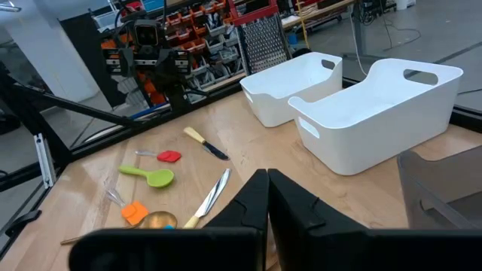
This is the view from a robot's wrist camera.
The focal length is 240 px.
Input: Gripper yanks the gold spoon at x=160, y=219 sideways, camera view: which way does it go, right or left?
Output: right
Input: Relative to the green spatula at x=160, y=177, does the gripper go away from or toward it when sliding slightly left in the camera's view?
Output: toward
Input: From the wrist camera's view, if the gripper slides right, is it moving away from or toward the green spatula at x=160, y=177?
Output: away from
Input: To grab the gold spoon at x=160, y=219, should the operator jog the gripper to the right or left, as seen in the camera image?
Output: left
